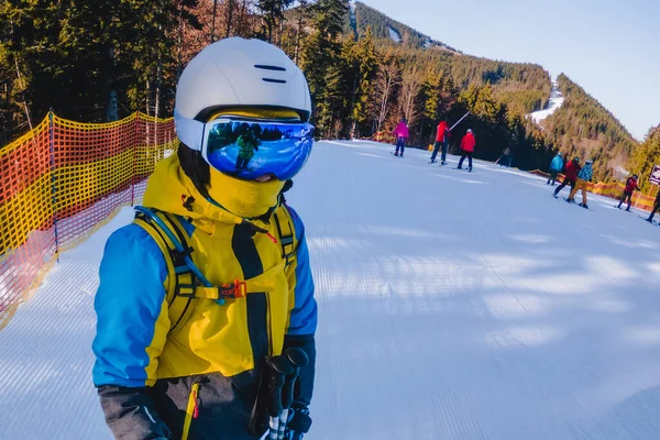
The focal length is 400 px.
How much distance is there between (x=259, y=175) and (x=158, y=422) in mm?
879

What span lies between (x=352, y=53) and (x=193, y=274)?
51419 millimetres

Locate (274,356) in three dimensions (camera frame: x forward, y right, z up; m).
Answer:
(1.49, -0.21, -0.51)

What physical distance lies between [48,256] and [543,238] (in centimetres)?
805

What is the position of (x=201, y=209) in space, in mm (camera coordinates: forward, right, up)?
(1372, -440, 36)

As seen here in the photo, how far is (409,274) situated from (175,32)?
2688 centimetres

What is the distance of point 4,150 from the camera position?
4406mm

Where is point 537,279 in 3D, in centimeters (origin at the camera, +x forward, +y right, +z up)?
(591, 307, -89)

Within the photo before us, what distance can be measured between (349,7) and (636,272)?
3765cm

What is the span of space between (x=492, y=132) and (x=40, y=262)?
7130cm

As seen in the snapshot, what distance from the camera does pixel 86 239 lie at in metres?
5.38

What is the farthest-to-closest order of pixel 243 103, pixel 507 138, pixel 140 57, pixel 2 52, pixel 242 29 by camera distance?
pixel 507 138 > pixel 242 29 > pixel 140 57 > pixel 2 52 > pixel 243 103

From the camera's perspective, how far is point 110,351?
1276 millimetres

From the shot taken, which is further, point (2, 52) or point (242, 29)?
point (242, 29)

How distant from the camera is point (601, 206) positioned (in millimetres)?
13484

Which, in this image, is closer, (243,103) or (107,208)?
(243,103)

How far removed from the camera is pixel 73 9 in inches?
623

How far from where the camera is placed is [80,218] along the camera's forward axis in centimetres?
608

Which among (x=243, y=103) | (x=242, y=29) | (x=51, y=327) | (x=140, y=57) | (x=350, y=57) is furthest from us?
(x=350, y=57)

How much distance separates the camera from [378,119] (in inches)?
2045

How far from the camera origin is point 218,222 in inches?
55.9

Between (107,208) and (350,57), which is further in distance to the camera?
(350,57)

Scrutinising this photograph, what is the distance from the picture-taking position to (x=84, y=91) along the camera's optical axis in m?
17.1
